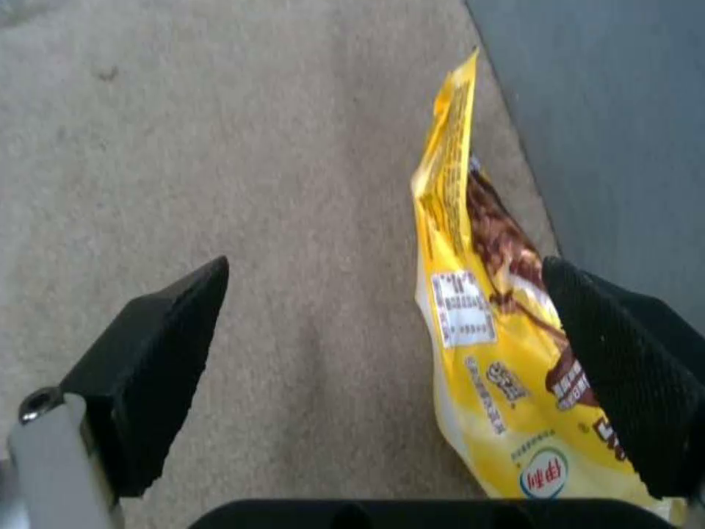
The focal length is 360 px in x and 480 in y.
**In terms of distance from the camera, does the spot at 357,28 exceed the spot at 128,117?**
yes

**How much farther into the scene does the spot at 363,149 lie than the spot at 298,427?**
66 millimetres

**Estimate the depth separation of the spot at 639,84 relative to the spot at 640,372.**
60 millimetres

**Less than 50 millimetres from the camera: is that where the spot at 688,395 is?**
no

